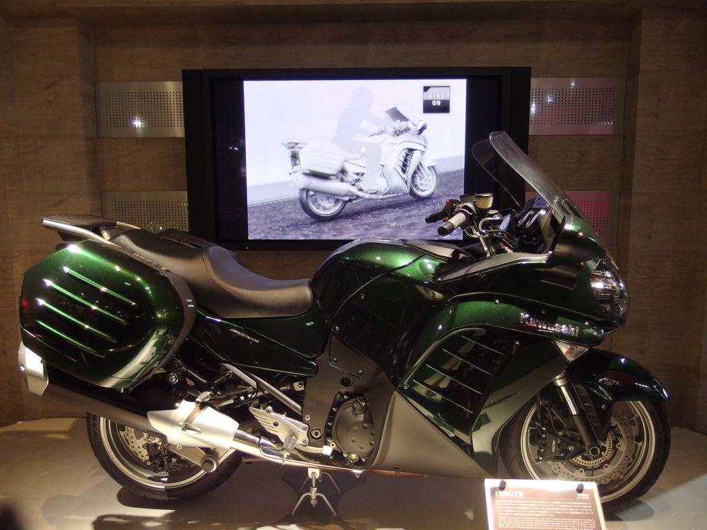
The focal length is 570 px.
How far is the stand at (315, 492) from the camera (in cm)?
216.9
